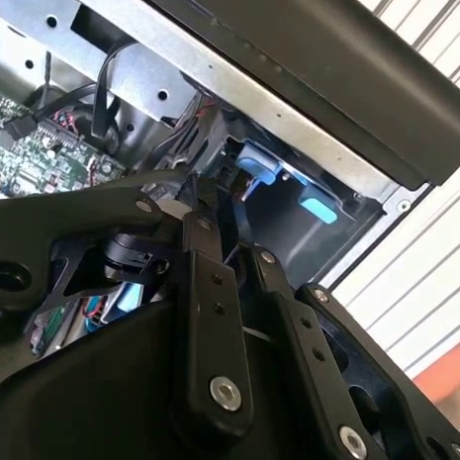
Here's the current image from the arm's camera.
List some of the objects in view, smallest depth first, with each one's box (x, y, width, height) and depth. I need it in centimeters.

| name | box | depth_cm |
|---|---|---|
| blue plastic latch | [236, 144, 45, 41] | 15.2 |
| blue plastic latch | [299, 184, 38, 41] | 15.7 |
| blue plastic latch | [117, 284, 26, 29] | 17.6 |
| black cable | [92, 39, 45, 99] | 21.4 |
| black cable | [33, 83, 64, 39] | 26.7 |
| black cable | [22, 85, 44, 25] | 28.8 |

